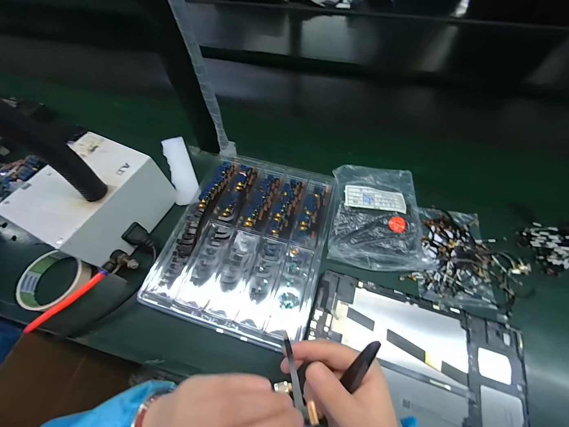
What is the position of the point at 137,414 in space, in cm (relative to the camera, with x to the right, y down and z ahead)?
(-11.7, 16.1, 19.1)

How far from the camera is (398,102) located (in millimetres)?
1039

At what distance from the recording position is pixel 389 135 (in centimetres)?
110.3

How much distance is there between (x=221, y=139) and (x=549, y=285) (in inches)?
21.33

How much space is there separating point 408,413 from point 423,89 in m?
1.109

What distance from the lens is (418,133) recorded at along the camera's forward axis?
1047 millimetres

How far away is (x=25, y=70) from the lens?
3.321 ft

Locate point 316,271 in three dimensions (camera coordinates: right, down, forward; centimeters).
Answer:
(4.6, 8.4, 34.2)

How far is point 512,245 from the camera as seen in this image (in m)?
0.363

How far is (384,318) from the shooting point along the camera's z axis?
0.595 meters

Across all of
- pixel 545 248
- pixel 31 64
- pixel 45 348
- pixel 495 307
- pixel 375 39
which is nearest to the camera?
pixel 495 307

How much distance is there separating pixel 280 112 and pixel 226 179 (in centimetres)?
77.1

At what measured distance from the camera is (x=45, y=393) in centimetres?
57.7

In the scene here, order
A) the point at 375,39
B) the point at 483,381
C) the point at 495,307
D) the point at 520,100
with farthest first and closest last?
the point at 375,39, the point at 520,100, the point at 495,307, the point at 483,381

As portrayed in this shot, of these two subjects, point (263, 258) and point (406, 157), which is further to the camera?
point (406, 157)

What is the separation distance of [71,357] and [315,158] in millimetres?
1127

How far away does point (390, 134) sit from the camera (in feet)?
3.611

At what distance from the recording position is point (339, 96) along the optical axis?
3.500 feet

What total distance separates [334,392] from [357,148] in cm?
113.7

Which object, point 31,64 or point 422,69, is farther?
point 31,64

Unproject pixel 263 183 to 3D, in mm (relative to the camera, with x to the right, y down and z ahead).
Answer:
(-36, -52, 415)

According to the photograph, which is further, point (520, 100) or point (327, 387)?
point (520, 100)

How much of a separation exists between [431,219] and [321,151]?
2.835 feet
